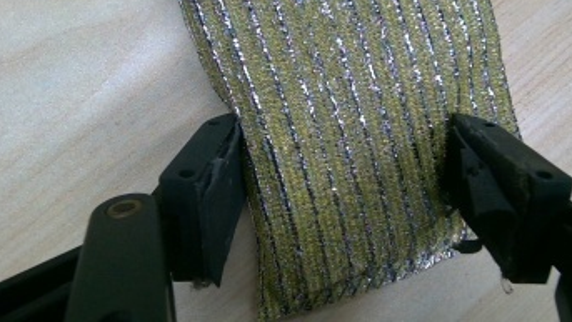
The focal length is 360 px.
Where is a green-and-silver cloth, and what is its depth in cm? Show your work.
Pixel: (337, 9)
Edges: (237, 113), (498, 37)
Span in pixels = √((498 − 237)² + (113 − 37)²) = 272 px
Actual span ≈ 7.3 cm
Distance = focal length × actual span ÷ span in pixels = 360 × 7.3 ÷ 272 = 9.7 cm
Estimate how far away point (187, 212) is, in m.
0.07
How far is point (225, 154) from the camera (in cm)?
7.8
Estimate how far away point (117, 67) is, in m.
0.11
